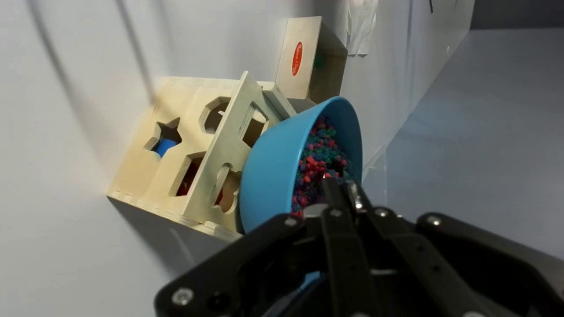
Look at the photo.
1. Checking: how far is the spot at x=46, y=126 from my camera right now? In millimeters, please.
258
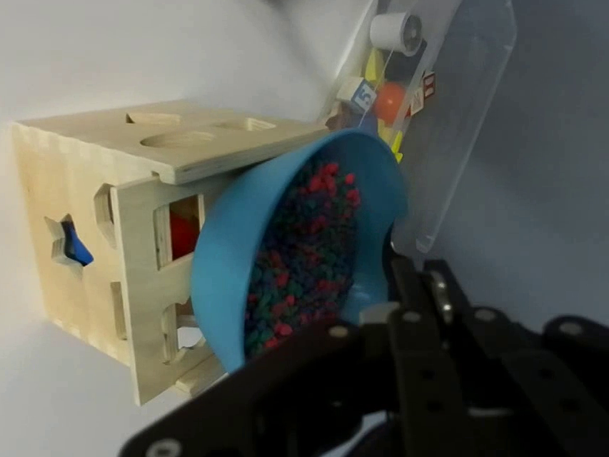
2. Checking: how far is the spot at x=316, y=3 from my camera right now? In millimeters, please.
536
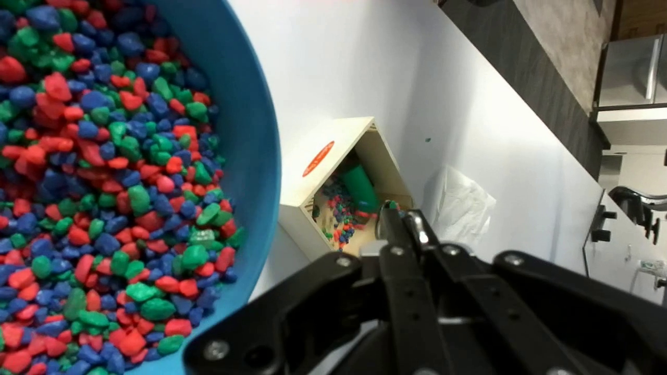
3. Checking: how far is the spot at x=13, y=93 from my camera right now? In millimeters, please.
120
